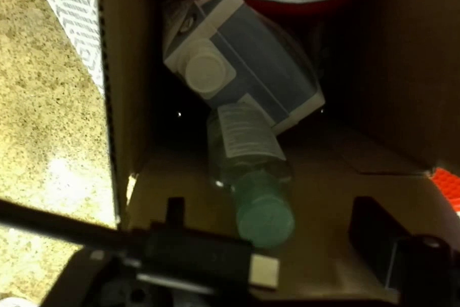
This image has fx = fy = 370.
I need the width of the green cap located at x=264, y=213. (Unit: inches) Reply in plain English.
To grasp the green cap located at x=264, y=213, the gripper must open about 0.8 in.
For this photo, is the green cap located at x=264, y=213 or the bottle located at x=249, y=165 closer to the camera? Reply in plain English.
In this photo, of the green cap located at x=264, y=213 and the bottle located at x=249, y=165, the one closer to the camera is the green cap.
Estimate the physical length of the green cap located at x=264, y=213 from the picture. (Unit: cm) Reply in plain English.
Measured along its longest side, the green cap located at x=264, y=213 is about 3.4 cm.
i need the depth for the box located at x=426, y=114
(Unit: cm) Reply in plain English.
The camera is separated from the box located at x=426, y=114 by 20.8 cm.
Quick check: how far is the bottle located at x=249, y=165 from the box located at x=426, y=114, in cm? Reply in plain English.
The segment joining the bottle located at x=249, y=165 and the box located at x=426, y=114 has a length of 11.4 cm.
